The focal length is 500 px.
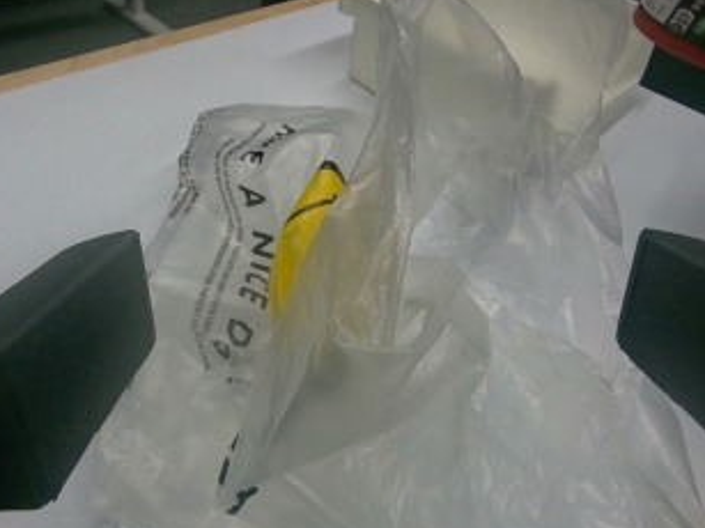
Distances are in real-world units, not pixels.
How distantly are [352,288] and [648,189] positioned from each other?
0.413 meters

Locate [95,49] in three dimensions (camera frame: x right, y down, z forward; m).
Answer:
(-0.844, -0.705, 1.624)

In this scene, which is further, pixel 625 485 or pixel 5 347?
pixel 625 485

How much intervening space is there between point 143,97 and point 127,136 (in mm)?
53

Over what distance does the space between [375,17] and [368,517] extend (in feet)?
1.241

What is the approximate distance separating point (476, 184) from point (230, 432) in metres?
0.213

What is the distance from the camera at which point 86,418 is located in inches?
2.78

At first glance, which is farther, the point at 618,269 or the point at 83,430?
the point at 618,269

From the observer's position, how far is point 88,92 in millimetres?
377

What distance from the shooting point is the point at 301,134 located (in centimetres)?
26.5

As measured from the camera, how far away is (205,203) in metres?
0.276

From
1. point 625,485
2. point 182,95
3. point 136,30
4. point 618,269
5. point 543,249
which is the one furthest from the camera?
point 136,30

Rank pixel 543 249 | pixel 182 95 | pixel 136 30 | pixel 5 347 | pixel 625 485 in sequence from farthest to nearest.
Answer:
1. pixel 136 30
2. pixel 182 95
3. pixel 543 249
4. pixel 625 485
5. pixel 5 347

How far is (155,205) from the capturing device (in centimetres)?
31.3

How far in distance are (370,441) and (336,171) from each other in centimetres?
13.5

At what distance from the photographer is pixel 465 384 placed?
5.89 inches

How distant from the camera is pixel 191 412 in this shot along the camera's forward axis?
0.701 feet

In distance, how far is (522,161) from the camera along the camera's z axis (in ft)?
1.028

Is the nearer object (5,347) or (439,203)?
(5,347)

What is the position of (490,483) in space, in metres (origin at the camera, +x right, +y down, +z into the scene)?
(0.048, 0.077, 0.173)

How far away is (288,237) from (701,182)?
433mm

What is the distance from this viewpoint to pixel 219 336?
0.771 feet

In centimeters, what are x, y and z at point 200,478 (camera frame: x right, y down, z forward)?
(-5.9, 8.4, 19.4)
